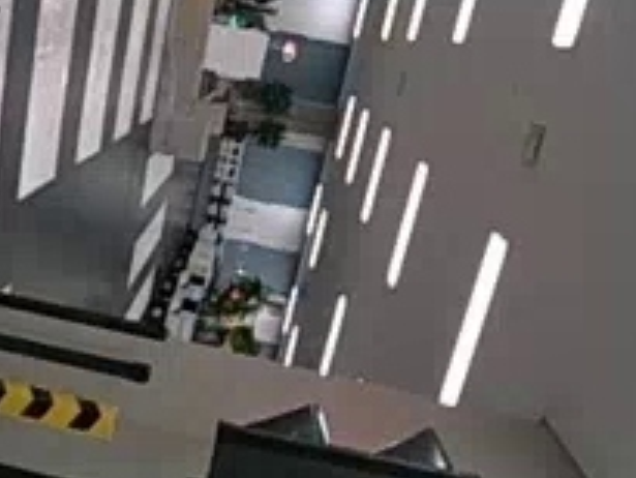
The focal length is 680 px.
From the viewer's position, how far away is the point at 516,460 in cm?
302.4

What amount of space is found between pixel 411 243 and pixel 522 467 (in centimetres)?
365.2

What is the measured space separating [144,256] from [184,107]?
1926 millimetres

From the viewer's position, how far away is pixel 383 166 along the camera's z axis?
862.2 cm

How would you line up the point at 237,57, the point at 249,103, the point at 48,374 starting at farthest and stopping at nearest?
the point at 249,103 > the point at 237,57 > the point at 48,374

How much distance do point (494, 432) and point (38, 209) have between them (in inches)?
99.07

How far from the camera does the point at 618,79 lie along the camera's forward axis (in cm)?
343.0

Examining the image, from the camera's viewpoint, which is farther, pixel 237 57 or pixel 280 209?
pixel 280 209

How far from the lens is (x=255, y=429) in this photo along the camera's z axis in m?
1.845

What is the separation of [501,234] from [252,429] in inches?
116.39

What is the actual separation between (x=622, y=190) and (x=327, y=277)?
7943 millimetres

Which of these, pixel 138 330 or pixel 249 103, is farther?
pixel 249 103

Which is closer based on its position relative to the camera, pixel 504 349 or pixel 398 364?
pixel 504 349

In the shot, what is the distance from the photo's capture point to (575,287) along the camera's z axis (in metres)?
3.429

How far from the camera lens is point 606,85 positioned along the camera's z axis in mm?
3525

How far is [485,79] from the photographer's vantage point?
17.841 ft

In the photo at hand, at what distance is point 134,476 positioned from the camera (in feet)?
8.386

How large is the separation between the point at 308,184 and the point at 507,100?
1099.8 cm

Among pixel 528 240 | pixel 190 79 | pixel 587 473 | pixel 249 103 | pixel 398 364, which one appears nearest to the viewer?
pixel 587 473

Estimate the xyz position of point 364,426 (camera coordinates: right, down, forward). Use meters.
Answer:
(0.181, 0.795, 2.975)

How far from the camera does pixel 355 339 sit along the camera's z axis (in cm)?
805.5

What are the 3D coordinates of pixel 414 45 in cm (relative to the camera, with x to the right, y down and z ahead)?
(113.3, -237.2, 842.7)

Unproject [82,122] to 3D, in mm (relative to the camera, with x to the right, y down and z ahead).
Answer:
(-1461, -724, 3981)
